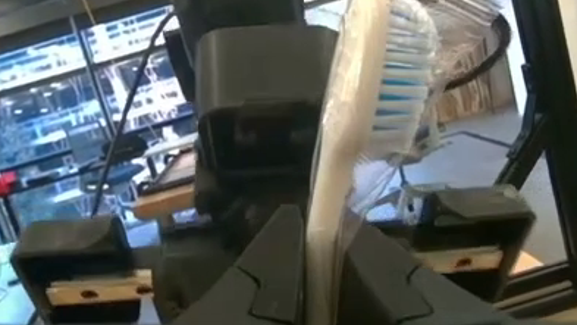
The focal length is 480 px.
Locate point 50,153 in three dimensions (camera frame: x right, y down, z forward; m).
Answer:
(-2.162, -0.081, 4.230)

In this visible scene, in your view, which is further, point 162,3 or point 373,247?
point 162,3

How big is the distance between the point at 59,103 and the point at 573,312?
4426 mm

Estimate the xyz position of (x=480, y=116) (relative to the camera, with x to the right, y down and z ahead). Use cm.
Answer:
(182.6, -43.7, 455.9)

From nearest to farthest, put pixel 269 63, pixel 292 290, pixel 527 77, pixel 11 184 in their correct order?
pixel 292 290 < pixel 269 63 < pixel 527 77 < pixel 11 184

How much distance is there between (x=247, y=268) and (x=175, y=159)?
2.529 metres

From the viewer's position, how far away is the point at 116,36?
13.702 feet

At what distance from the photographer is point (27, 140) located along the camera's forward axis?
422.3 cm

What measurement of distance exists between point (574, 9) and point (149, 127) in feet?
12.303

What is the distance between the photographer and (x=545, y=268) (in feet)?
2.089

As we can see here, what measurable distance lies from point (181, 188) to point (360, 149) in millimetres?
1836

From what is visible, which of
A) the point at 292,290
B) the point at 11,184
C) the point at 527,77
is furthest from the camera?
the point at 11,184

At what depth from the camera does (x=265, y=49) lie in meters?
0.151

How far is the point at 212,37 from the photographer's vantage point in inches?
6.03

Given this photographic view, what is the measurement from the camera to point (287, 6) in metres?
0.200

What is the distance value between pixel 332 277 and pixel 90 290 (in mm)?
116

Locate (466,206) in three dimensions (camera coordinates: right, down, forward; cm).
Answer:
(6.3, 1.5, 17.2)

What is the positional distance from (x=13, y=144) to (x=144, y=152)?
1344 millimetres

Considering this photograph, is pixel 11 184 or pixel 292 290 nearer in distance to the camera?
pixel 292 290

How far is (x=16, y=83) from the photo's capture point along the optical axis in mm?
4160

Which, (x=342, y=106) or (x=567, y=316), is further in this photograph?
(x=567, y=316)

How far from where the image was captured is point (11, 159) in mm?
4224

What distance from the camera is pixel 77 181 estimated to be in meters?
4.170
